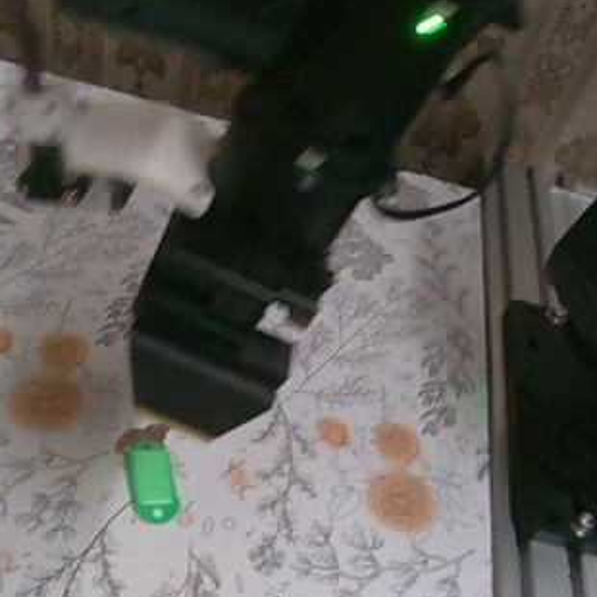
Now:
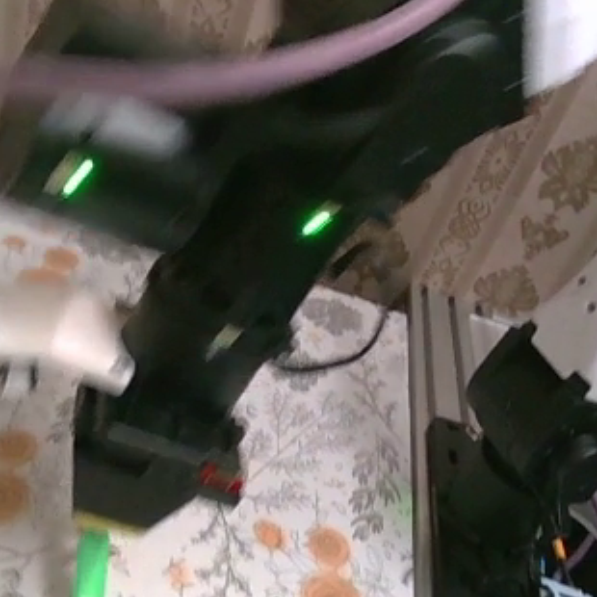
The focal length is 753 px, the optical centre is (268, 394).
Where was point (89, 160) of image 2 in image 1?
moved
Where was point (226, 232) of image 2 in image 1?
moved
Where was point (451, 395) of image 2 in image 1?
[530, 276]
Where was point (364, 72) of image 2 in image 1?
moved
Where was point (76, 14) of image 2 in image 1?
moved
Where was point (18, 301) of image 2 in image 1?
moved
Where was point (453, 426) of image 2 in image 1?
[532, 309]
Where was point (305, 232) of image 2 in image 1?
moved
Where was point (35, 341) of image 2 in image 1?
moved
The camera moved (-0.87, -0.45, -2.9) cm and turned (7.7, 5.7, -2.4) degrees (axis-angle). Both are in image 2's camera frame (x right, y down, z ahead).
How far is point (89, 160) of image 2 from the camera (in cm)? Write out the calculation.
Match in image 1: it moved, so can't triangulate
Depth by eye ≈ 21.8 cm
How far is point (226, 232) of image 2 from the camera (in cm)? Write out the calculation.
Match in image 1: it moved, so can't triangulate
Depth by eye ≈ 26.1 cm
